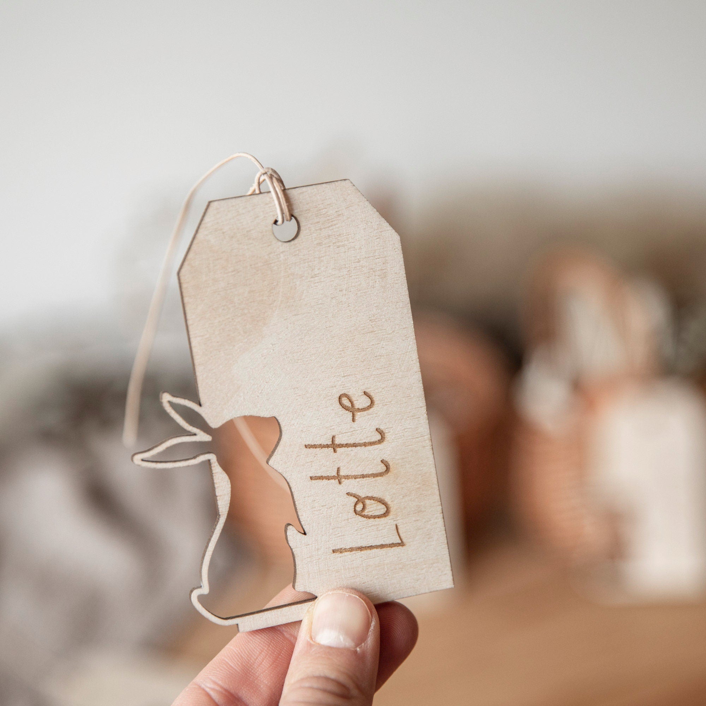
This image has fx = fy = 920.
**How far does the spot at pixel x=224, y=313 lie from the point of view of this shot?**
Maybe 8.1 in.

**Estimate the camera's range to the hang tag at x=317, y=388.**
It's about 8.3 in away.

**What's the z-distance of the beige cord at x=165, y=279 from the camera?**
Around 9.3 in.

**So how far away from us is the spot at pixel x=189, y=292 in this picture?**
I'd estimate 8.1 in.

